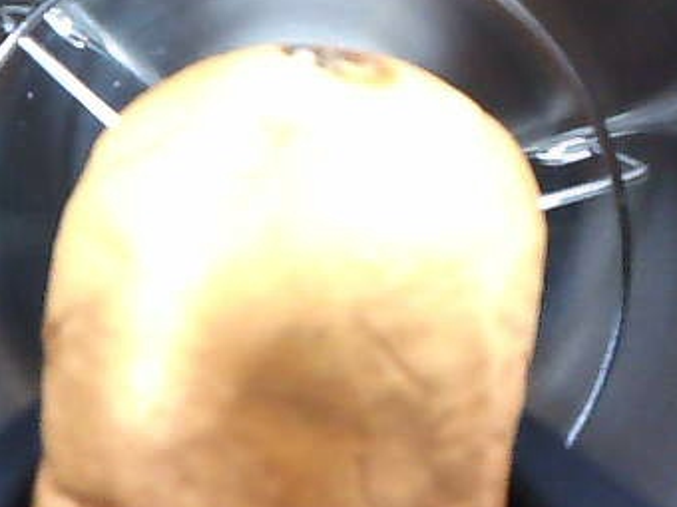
the potato at (289, 358)/point (540, 354) farther from lens = point (540, 354)
nearest to cam (point (401, 44)|point (132, 138)) = point (132, 138)
Euclidean distance the potato at (289, 358) to point (96, 490) (millimetres) = 20
estimated depth of point (140, 181) (millimetres) = 76
point (540, 354) to point (132, 138) dist (millimetres) = 128
point (341, 207) distance from viewpoint (millimetres) = 75
point (401, 44) distance from point (341, 207) (millimetres) = 99
